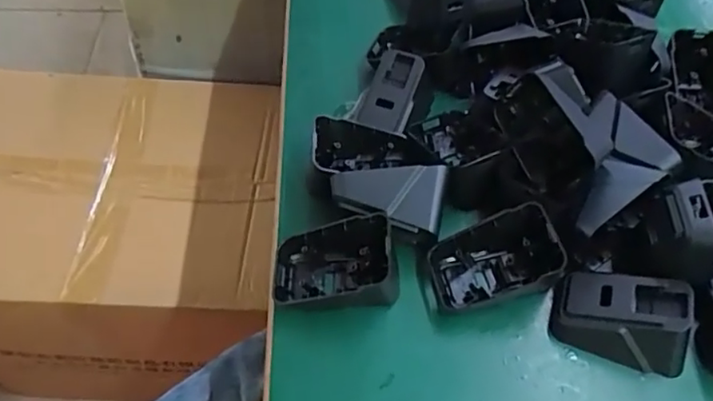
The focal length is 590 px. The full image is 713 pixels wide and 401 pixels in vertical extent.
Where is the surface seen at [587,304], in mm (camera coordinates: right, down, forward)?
(120, 54, 303)

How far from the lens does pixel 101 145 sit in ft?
3.094

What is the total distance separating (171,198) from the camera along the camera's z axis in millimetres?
769

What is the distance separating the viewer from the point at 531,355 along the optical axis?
310 mm

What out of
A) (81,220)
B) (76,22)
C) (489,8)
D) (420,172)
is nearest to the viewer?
(420,172)

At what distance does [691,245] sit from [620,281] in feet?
0.131

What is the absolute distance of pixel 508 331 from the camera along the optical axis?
319 mm

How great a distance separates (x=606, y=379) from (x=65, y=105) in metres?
0.878

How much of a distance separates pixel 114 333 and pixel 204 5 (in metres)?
0.431

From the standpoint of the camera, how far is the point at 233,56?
838 mm

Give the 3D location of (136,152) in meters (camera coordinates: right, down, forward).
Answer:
(-0.297, -0.065, 0.804)

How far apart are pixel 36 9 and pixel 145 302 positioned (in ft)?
4.251

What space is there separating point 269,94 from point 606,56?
0.529m

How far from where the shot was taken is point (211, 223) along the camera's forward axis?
75.1 cm

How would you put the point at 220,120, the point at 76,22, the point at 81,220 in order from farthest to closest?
the point at 76,22, the point at 220,120, the point at 81,220

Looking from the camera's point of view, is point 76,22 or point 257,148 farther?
point 76,22

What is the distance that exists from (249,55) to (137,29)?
184 mm

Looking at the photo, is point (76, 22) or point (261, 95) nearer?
point (261, 95)

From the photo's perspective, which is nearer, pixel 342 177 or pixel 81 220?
pixel 342 177

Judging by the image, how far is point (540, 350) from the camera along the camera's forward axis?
0.311m

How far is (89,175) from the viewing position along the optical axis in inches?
31.16

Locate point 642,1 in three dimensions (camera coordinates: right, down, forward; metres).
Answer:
(0.208, -0.144, 0.412)

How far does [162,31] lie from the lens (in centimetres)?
85.3
